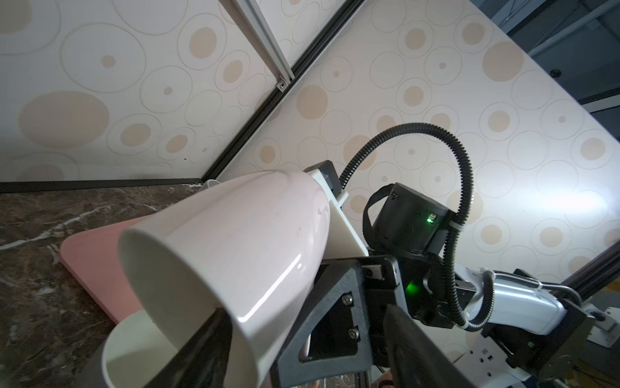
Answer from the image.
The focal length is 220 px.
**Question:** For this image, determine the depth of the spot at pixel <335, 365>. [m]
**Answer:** Around 0.137 meters.

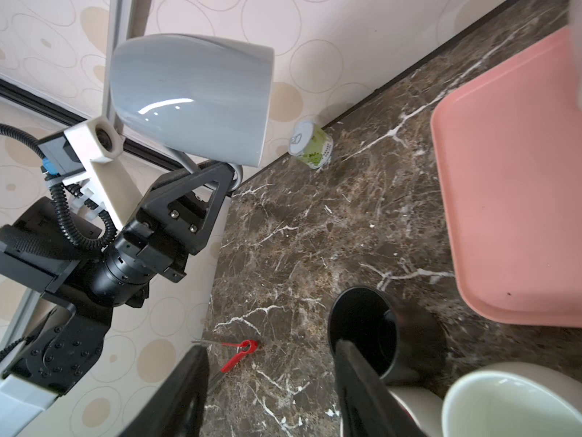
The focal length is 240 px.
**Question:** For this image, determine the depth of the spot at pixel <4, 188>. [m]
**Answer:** Around 0.531 meters.

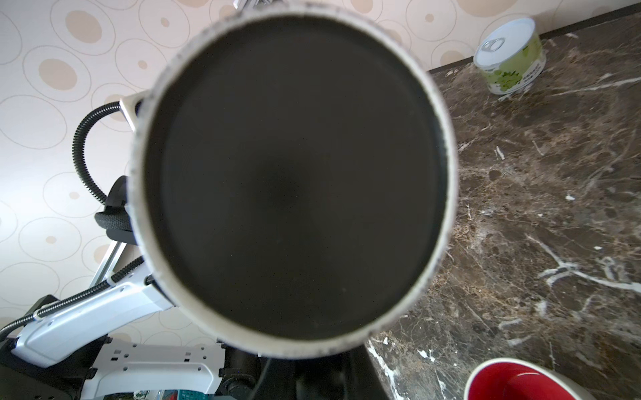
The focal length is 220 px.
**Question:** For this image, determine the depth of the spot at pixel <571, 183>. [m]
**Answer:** Around 0.259 meters.

